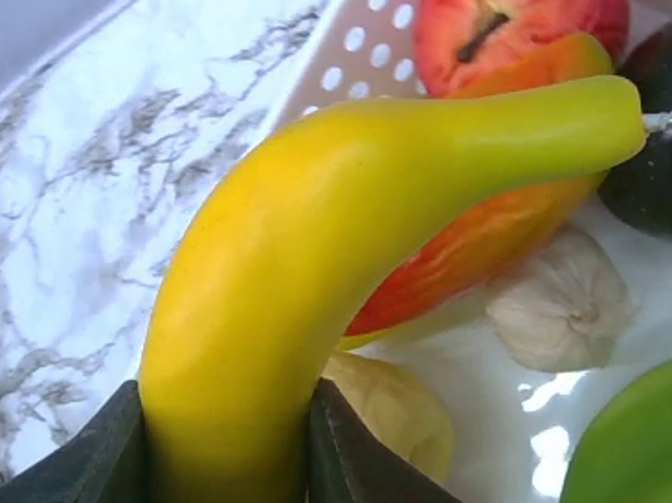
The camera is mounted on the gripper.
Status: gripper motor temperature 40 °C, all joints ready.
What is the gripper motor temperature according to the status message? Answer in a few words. 40 °C
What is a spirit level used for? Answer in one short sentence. It is used to check whether a surface is level or upright.
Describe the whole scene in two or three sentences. A curved yellow banana with a greenish end is held between dark gripper fingers. Behind it, a pale container with a perforated side holds several produce items, including a reddish round one and a whitish bulb. A white surface with gray marbling is visible on the left.
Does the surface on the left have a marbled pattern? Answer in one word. Yes
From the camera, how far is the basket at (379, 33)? roughly 9.9 inches
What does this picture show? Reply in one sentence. A dark gripper holds a yellow banana above a light container of colorful produce.
